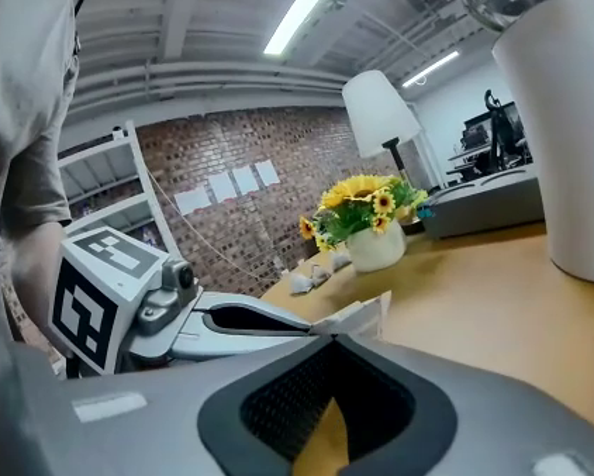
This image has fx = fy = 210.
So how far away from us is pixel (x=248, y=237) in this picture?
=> 87.7 in
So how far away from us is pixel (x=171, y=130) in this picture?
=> 75.9 in
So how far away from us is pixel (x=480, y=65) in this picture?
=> 99.2 in
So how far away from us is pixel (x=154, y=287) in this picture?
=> 6.0 in
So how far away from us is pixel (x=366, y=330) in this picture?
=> 5.8 in
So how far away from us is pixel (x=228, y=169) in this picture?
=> 86.9 in
